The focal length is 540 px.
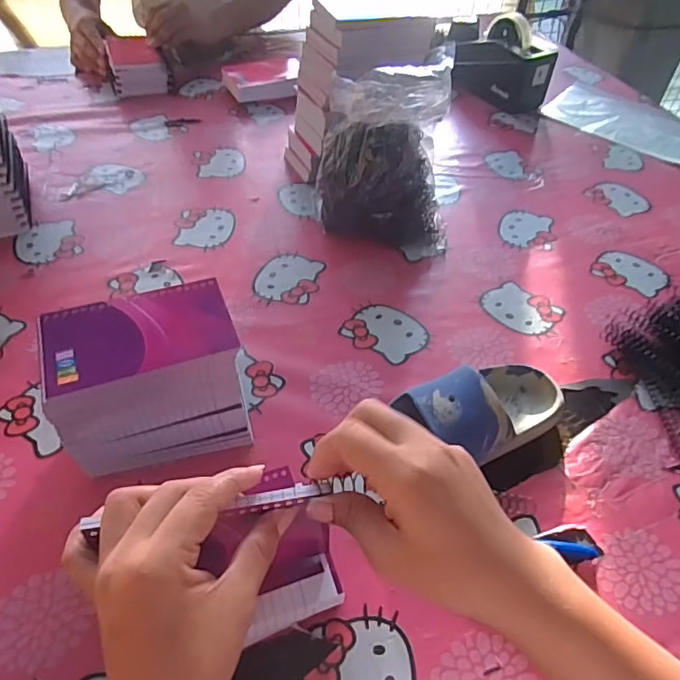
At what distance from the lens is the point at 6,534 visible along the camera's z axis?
1.330 ft

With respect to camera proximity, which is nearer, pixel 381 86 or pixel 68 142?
pixel 381 86

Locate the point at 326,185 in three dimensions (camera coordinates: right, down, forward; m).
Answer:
(-0.016, -0.180, 0.632)

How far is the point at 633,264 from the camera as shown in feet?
2.159

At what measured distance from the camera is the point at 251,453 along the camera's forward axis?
460mm

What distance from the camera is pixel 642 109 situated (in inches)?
37.55

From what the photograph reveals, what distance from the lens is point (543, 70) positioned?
35.03 inches

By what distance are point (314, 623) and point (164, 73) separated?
0.866 metres

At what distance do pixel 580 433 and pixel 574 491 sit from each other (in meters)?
0.062

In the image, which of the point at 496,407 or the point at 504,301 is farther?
the point at 504,301

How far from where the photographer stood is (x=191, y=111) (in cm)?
87.4

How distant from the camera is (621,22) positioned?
5.778 ft

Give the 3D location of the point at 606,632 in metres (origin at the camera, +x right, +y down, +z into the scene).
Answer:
(0.125, 0.138, 0.256)

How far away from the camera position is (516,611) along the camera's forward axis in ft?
0.863

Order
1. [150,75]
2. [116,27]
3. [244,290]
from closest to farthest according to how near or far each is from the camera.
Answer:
[244,290]
[150,75]
[116,27]

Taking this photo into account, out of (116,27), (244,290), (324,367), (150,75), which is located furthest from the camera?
(116,27)

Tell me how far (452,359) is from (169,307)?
277 millimetres

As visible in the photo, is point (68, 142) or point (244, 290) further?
point (68, 142)

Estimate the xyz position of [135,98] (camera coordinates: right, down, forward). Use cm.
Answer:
(-33.8, -40.0, 89.9)

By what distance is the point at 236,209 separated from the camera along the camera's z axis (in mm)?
699

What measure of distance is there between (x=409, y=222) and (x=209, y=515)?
0.469 metres

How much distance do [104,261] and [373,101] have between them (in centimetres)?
34.4

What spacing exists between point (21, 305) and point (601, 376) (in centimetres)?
59.2
